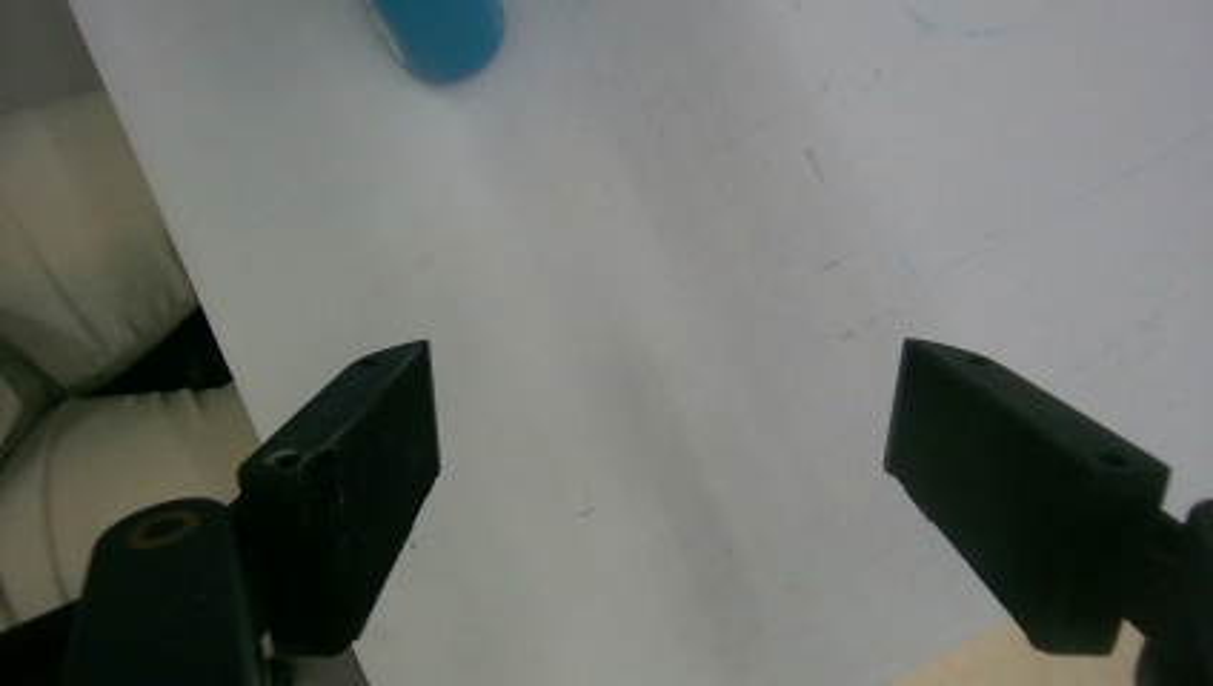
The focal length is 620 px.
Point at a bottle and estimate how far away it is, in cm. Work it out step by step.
Position in the image: (444, 35)
Edge pixels: (387, 41), (499, 41)
Size in the image = 499 − 387 = 112 px
True size ≈ 3.9 cm
Distance from the camera = focal length × true size / size in the image = 620 × 3.9 / 112 = 21.6 cm
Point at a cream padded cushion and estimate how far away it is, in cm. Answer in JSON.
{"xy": [95, 284], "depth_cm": 39.9}
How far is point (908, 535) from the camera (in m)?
0.224
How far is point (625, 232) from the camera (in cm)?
23.7
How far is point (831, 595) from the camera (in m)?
0.223
